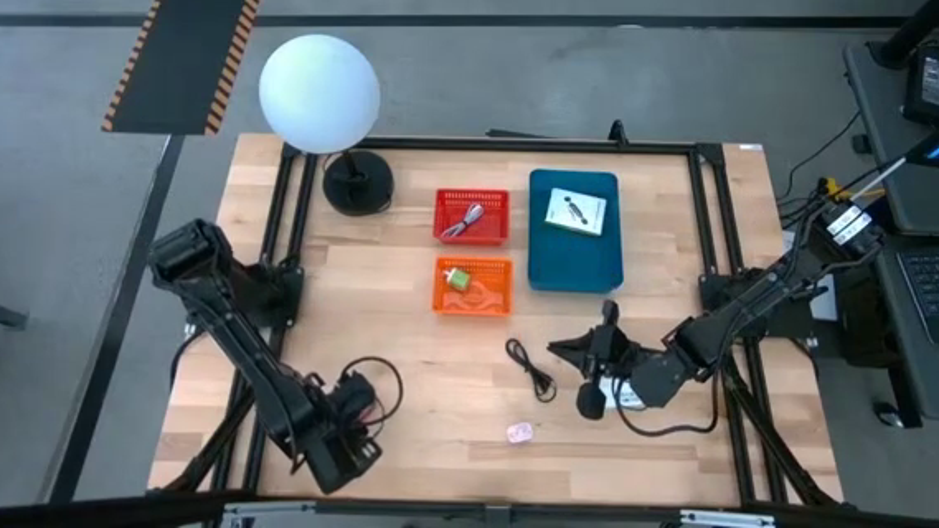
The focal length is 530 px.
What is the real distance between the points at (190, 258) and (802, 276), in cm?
78.4
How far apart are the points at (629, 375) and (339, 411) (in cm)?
44.5
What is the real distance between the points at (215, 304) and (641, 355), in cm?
59.4
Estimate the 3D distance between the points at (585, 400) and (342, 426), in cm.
37.4
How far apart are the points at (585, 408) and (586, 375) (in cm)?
6.2
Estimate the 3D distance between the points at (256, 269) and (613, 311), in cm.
60.8
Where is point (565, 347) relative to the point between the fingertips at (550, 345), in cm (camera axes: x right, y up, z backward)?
2.3, 0.0, 1.1
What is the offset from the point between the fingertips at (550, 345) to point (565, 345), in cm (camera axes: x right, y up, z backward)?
2.2, 0.4, 1.7
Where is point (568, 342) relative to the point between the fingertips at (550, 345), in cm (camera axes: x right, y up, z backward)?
2.8, 0.9, 1.6
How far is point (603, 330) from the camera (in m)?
0.78
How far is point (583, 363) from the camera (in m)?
0.82
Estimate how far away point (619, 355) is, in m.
0.78
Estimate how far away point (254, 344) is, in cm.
65.9
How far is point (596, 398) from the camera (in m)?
0.79
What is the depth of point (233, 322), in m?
0.65
